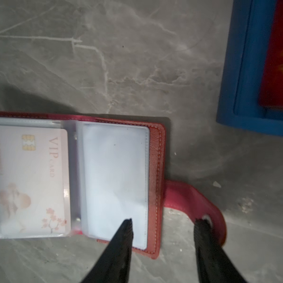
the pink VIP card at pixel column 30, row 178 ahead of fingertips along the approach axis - 3.3 cm
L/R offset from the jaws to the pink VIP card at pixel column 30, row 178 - 9.9 cm to the left
